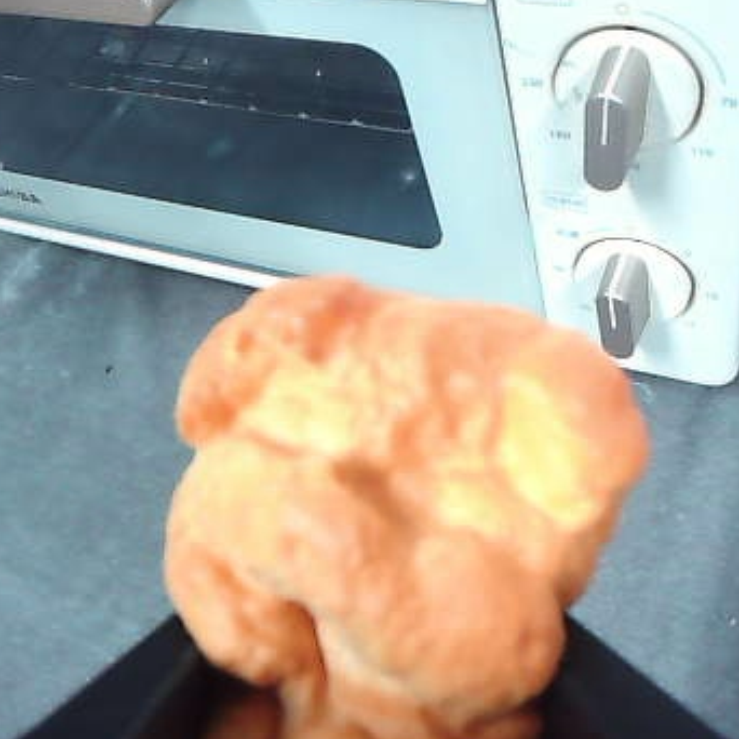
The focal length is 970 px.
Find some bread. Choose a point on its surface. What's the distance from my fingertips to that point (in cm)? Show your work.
Where the fingertips would meet: pixel (370, 618), depth ≈ 12.3 cm
Bread: pixel (411, 474), depth ≈ 9.8 cm
Forward = object depth - fingertip depth = 9.8 - 12.3 = -2.5 cm
Right of the fingertips ≈ 0.4 cm
Down from the fingertips ≈ -2.1 cm
Straight-line distance = √(forward² + right² + down²) = √((-2.5)² + 0.4² + (-2.1)²) = 3.3 cm
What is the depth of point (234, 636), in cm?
9.8
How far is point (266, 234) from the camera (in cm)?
38.7
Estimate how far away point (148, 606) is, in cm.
37.5
